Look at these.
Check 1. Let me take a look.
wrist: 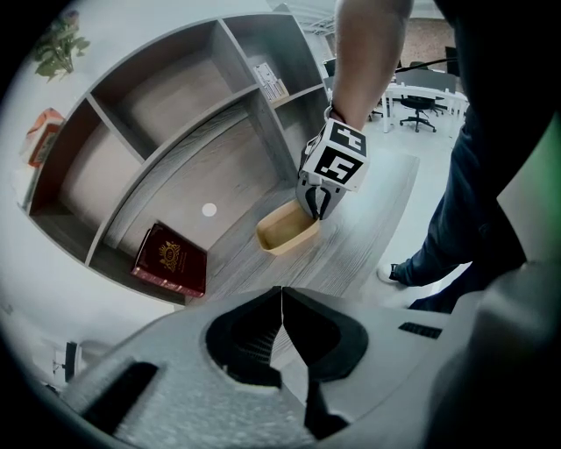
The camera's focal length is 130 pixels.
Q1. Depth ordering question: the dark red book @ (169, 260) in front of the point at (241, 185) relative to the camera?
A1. Yes

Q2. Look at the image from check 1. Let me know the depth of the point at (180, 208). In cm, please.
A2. 35.5cm

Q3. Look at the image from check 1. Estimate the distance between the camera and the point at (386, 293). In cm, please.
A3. 65.7cm

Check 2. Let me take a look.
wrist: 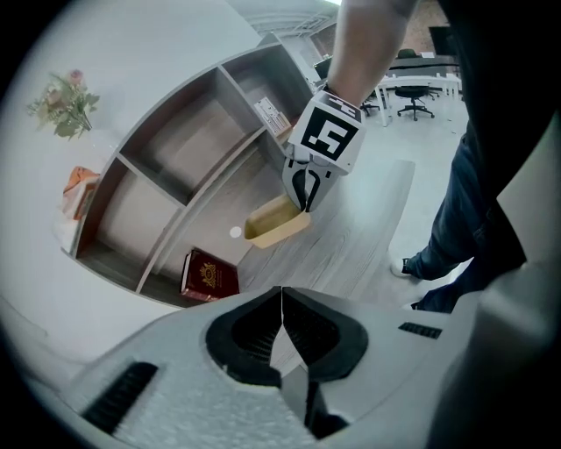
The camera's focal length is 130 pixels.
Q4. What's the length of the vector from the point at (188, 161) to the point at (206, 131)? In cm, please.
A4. 11.1cm

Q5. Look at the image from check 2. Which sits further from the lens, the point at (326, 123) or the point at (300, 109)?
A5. The point at (300, 109)

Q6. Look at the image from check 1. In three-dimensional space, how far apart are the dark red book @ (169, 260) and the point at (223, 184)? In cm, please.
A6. 28.9cm

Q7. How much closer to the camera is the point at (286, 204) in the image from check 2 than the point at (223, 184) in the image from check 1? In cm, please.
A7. 7.9cm

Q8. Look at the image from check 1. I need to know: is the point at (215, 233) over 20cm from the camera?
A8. Yes

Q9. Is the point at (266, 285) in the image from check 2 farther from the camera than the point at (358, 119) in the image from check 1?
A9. Yes

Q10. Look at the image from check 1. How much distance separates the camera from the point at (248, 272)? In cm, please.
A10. 34.5cm

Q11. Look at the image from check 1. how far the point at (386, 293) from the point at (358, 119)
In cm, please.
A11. 96.9cm

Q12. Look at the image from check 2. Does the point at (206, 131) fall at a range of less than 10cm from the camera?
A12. No

